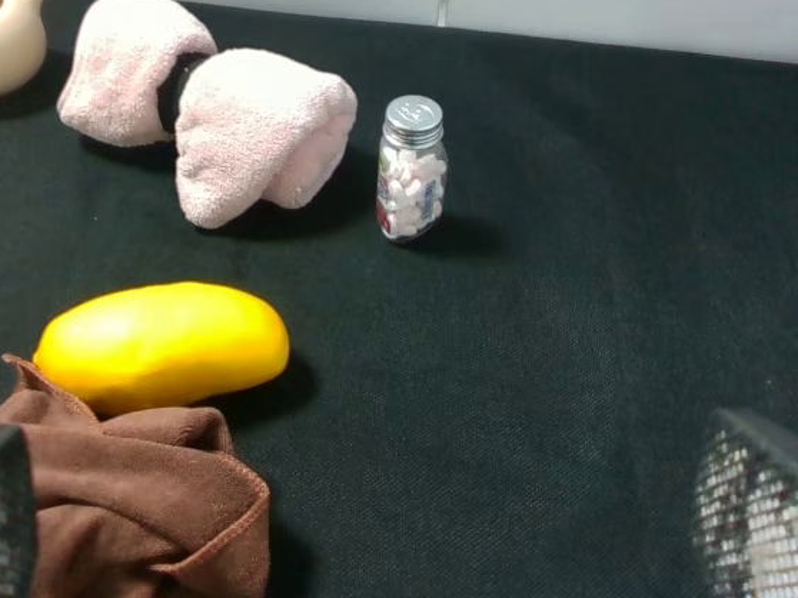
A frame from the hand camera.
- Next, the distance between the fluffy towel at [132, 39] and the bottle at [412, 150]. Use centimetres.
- About 19.3 centimetres, straight-line.
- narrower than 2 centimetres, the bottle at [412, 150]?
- No.
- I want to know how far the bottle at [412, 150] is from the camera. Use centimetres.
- About 47.5 centimetres.
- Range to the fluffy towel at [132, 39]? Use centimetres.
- It's 53.2 centimetres away.
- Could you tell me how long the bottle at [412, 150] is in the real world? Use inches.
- It's 3.4 inches long.
